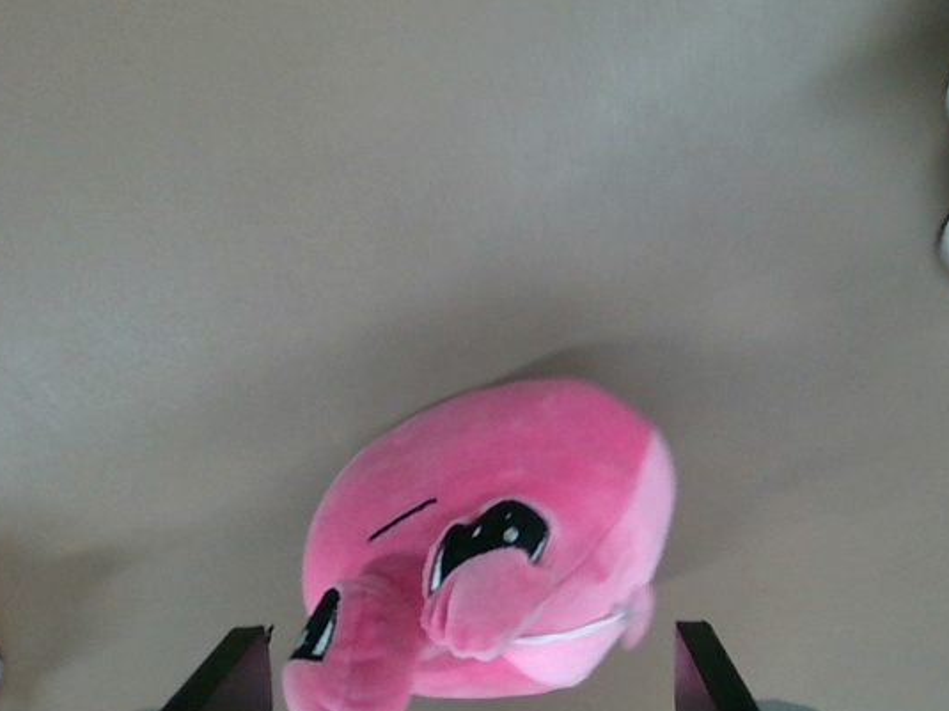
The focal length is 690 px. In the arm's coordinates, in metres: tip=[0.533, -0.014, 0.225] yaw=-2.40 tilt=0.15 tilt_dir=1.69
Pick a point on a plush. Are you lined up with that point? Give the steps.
Plush: pixel (485, 546)
Where the gripper would land: (503, 513)
Gap right in the image ~ -0.005 m
Gap up in the image ~ -0.006 m
Image right, in the arm's axes = (cos(yaw), sin(yaw)) = (cos(-2.40), sin(-2.40)) = (-0.737, -0.675)
Image up, in the arm's axes = (-sin(yaw), cos(yaw)) = (0.675, -0.737)
Move = gap right * image right + gap up * image up = -0.005 * (-0.737, -0.675) + (-0.006) * (0.675, -0.737) = (0.000, 0.008) m
New position = tip + move = (0.533, -0.014) + (0.000, 0.008) = (0.533, -0.006) m
Length of the move = sqrt(0.000**2 + 0.008**2) = 0.008 m
Lined up (within 0.02 m)? 0.008 < 0.02, so yes
